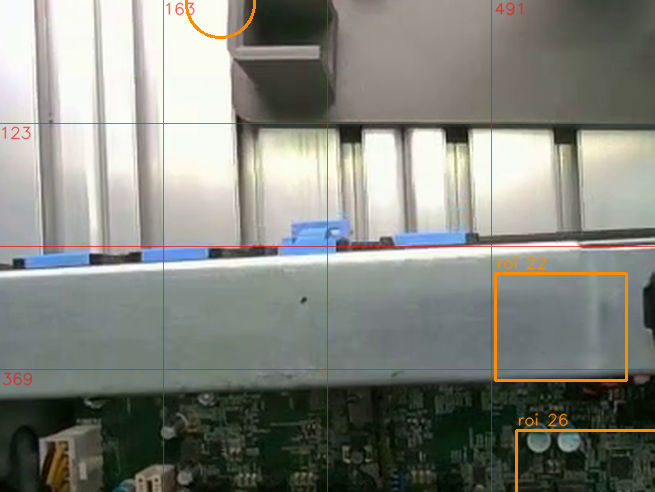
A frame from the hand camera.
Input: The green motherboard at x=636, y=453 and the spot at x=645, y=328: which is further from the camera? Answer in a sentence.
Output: My answer is the green motherboard at x=636, y=453.
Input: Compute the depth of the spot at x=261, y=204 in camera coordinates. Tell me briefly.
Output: Close to 262mm.
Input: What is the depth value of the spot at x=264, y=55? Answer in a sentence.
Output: I'd estimate 221mm.
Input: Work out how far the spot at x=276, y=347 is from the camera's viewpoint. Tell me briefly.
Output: Approximately 85mm.
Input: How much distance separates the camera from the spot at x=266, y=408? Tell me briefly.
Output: 235mm from the camera.
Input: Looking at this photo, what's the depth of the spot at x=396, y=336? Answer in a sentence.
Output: I'd estimate 83mm.
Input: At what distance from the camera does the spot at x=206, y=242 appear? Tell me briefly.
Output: Depth: 263mm.
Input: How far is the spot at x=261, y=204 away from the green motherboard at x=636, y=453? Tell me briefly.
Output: Best guess: 161mm.
